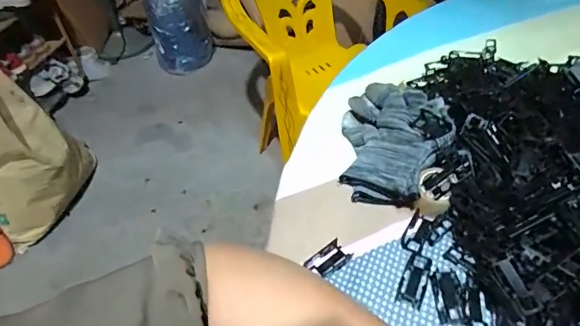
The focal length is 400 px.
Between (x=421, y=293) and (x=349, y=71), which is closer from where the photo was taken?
(x=421, y=293)

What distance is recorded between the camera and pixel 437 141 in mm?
353

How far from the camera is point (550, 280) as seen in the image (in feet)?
0.882

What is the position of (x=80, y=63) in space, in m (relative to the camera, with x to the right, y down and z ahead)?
(-1.162, -0.553, 2.206)

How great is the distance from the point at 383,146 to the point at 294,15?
3.788 feet

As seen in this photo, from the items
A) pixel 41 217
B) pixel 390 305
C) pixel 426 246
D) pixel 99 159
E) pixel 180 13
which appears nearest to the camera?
pixel 390 305

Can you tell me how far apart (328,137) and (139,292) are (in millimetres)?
311

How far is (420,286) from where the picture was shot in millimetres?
298

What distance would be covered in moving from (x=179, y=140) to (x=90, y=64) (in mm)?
927

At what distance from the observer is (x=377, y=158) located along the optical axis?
1.217 ft

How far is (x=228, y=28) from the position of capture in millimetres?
2644

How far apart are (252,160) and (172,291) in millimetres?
1449

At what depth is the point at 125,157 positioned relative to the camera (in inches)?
72.32

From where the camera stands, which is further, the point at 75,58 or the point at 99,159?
the point at 75,58

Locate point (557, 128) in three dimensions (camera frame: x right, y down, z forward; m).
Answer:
(0.217, -0.028, 0.322)

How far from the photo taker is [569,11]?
582 mm

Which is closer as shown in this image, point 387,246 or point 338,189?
point 387,246

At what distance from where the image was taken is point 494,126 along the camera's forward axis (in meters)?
0.339

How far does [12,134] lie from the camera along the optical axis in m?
1.240

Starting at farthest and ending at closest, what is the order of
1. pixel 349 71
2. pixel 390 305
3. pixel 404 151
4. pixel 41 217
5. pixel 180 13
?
1. pixel 180 13
2. pixel 41 217
3. pixel 349 71
4. pixel 404 151
5. pixel 390 305

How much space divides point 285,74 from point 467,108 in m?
0.765

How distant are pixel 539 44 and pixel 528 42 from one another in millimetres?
13

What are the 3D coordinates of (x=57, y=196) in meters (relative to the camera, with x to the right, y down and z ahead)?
(-0.788, 0.112, 1.348)
